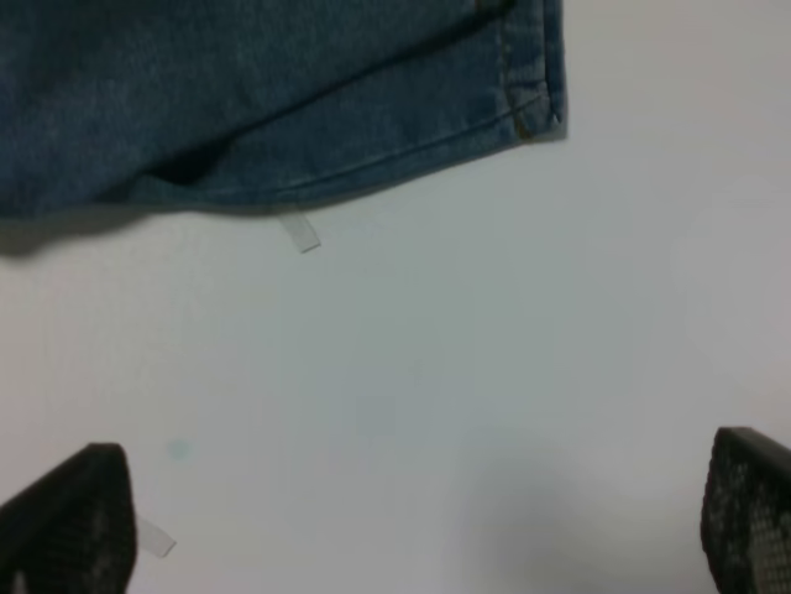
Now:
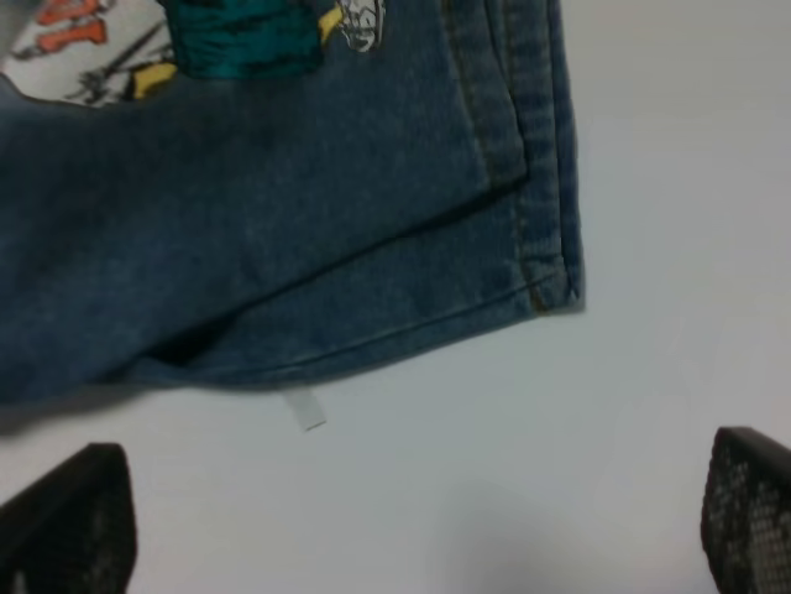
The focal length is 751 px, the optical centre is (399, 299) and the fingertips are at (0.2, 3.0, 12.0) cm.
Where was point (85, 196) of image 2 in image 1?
[79, 15]
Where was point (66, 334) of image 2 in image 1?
[70, 150]
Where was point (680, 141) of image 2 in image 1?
out of view
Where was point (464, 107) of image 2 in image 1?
out of view
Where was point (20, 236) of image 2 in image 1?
[19, 53]
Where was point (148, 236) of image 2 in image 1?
[143, 58]
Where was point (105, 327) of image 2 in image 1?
[107, 144]
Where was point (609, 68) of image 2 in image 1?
out of view
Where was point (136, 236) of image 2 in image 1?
[131, 57]
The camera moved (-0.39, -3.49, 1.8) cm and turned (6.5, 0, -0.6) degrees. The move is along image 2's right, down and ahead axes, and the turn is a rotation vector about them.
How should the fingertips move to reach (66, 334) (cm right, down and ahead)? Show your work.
In image 1: (70, 150)
Lens distortion: small
Without the rotation = (70, 150) rotated by (-6.5, 0, 0.6) degrees = (76, 234)
Parallax in y = 234 − 334 = -100 px
Pixels from centre = 234 − 299 = -65 px
Depth = (focal length × move down − pixels from centre × move ahead) / parallax = (751 × (-3.49) − (-65) × 1.8) / (-100) = (-2620.99 − (-117)) / (-100) = -2503.99 / (-100) = 25.0 cm
Right of the camera = (x − centre x) × depth / focal length = (66 − 399) × 25.0 / 751 = -11.1 cm
Down from the camera = (y − centre y) × depth / focal length = (334 − 299) × 25.0 / 751 = 1.2 cm
From the fingertips = (right, down, depth) − fingertips = (-11.1, 1.2, 25.0) − (0.2, 3.0, 12.0) = (-11.3, -1.8, 13.0) cm
Between the fingers? no
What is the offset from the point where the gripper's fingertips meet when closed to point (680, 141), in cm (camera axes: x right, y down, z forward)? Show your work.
In image 1: out of view, so can't triangulate
Depth ≈ 30.7 cm
Right of the camera = (x − centre x) × depth / focal length = (680 − 399) × 30.7 / 751 = 11.5 cm
Down from the camera = (y − centre y) × depth / focal length = (141 − 299) × 30.7 / 751 = -6.5 cm
From the fingertips = (right, down, depth) − fingertips = (11.5, -6.5, 30.7) − (0.2, 3.0, 12.0) = (11.3, -9.5, 18.7) cm
Between the fingers? no
